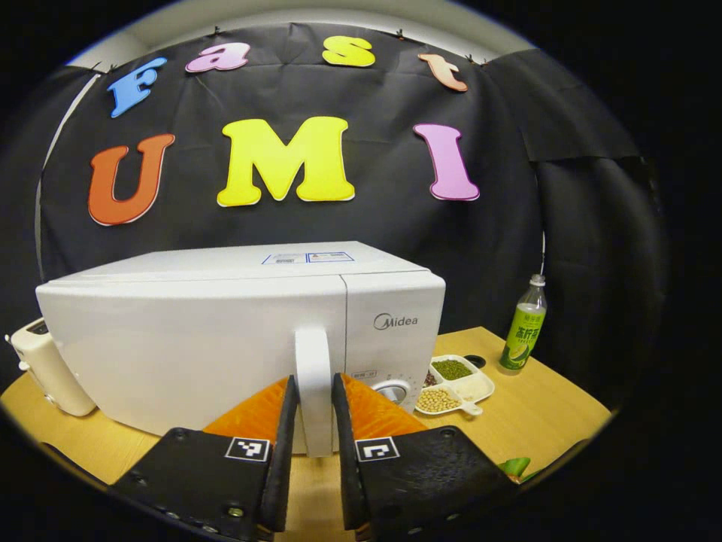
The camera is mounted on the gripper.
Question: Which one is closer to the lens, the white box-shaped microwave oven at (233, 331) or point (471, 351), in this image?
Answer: The white box-shaped microwave oven at (233, 331).

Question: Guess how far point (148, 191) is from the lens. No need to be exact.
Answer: Approx. 40 cm.

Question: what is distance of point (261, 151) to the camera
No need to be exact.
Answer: Approx. 49 cm.

